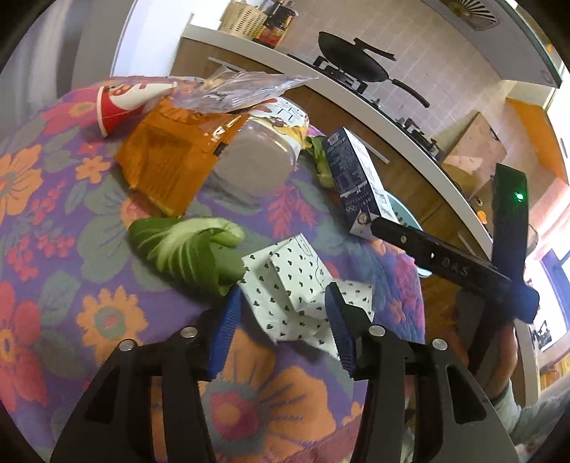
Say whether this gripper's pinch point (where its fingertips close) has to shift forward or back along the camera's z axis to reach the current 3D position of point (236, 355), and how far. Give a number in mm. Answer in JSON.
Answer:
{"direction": "back", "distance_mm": 26}

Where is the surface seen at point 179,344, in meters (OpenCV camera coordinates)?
(-0.039, 0.040, 0.067)

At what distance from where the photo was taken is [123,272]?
0.325 feet

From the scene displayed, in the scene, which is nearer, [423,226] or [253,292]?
[253,292]

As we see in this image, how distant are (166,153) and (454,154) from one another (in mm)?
1231

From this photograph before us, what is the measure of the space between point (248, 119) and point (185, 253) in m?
0.10

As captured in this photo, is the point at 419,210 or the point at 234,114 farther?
the point at 419,210

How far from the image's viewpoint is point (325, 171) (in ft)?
0.85

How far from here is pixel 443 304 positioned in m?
0.76

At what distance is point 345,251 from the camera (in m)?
0.21

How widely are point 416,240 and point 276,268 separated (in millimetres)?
99

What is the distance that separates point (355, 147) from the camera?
0.22 metres

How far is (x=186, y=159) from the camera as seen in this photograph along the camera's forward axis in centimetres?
12.2

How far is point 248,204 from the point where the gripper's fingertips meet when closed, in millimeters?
85

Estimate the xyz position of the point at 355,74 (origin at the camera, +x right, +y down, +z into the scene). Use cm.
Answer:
(25.3, -58.4, 60.9)

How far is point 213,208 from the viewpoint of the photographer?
162 millimetres

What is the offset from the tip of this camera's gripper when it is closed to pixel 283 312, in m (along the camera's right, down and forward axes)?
(-0.001, 0.012, -0.004)

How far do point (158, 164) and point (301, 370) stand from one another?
0.523 feet

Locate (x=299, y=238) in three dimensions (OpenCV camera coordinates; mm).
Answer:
(11, 2, 165)

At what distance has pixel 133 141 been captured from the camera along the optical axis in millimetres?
122

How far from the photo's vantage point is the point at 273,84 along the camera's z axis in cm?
15.0

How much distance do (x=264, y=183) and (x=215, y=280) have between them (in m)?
0.09

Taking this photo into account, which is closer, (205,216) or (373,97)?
(205,216)

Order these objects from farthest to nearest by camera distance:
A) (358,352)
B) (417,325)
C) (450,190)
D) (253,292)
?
(450,190) → (417,325) → (253,292) → (358,352)

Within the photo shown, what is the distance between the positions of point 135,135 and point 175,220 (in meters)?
0.08

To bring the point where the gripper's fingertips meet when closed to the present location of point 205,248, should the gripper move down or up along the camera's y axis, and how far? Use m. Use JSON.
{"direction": "up", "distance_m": 0.028}

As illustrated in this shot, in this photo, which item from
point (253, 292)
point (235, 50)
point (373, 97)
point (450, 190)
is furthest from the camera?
point (373, 97)
